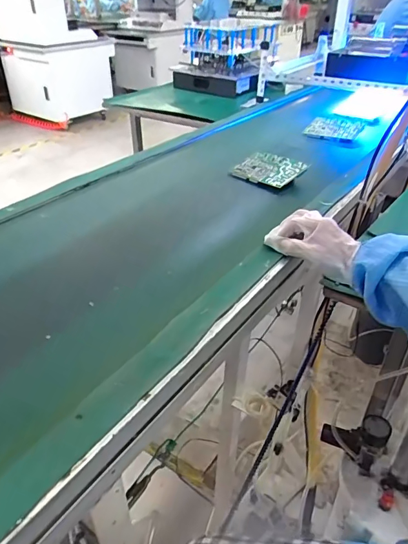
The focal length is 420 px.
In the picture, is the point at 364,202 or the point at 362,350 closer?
the point at 364,202

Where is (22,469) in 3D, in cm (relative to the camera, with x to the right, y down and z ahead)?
(-14.4, 15.6, 33.1)

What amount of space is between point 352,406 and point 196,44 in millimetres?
1451

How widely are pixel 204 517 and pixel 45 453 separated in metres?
0.988

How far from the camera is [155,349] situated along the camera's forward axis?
1.429 ft

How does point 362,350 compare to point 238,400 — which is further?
point 362,350

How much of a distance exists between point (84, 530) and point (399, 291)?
0.415 m

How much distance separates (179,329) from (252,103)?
1.095m

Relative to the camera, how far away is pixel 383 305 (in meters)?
0.519

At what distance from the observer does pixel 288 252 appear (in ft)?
1.893

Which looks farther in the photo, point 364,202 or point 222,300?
point 364,202

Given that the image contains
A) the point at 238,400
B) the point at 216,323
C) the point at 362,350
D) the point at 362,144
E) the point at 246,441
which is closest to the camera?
the point at 216,323

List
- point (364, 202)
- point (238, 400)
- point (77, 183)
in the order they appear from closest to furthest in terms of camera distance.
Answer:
point (238, 400), point (364, 202), point (77, 183)

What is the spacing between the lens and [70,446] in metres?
0.345

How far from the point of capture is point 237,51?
1.566m

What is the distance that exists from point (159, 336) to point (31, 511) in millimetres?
192

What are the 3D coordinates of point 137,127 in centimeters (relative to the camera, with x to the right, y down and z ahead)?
(-25.4, -54.9, 159.1)

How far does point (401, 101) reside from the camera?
3.934 ft

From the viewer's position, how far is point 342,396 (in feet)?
4.435

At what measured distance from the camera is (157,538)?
1104 millimetres

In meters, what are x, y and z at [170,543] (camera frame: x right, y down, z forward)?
(-0.091, 0.728, 1.121)

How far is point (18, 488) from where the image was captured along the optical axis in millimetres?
319

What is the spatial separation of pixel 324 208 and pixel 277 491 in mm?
718
